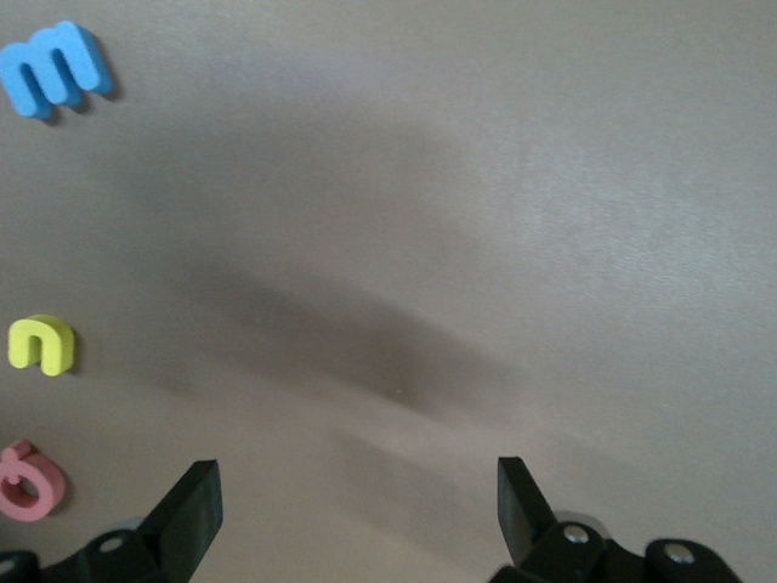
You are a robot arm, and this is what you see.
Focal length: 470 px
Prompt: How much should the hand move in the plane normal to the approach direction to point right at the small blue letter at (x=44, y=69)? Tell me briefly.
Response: Go 117 mm to the left and 140 mm up.

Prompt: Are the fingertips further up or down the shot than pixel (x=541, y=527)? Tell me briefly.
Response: The fingertips are further up in the shot.

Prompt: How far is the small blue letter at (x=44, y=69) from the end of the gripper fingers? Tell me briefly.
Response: I estimate 184 mm.

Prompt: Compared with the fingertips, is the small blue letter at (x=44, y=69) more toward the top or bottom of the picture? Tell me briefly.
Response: The small blue letter at (x=44, y=69) is closer to the top edge than the fingertips.

